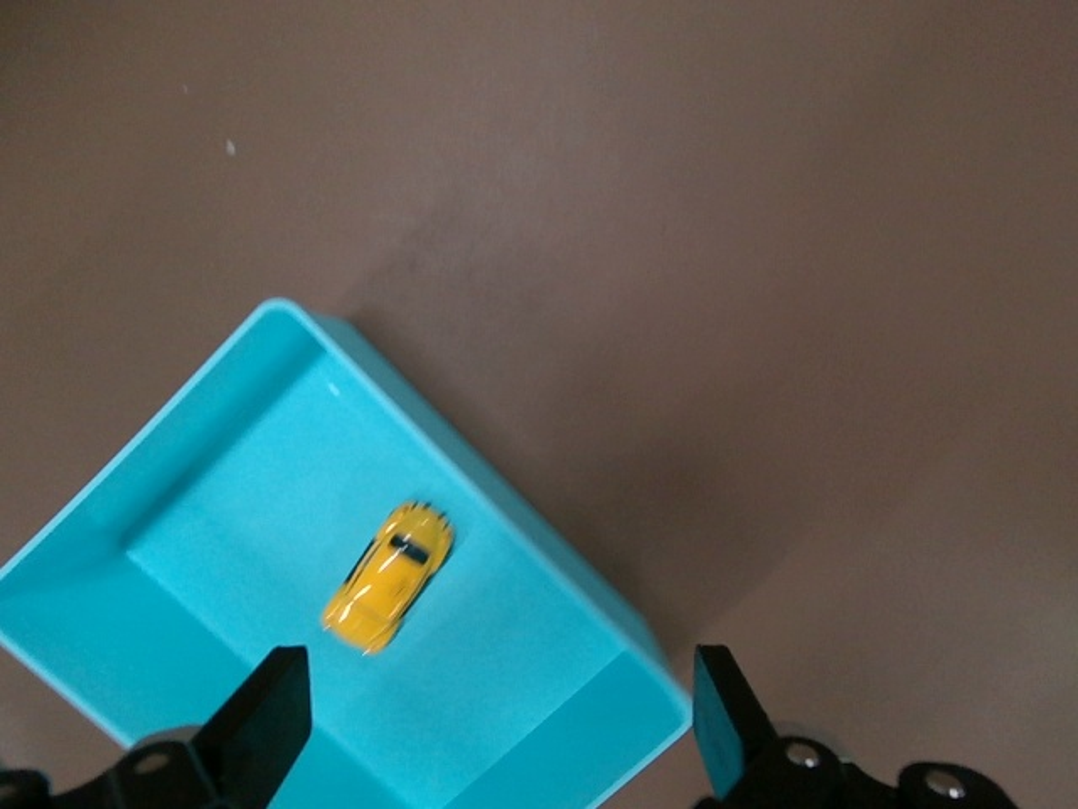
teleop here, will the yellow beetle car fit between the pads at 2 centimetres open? no
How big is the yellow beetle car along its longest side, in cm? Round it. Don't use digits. ten centimetres
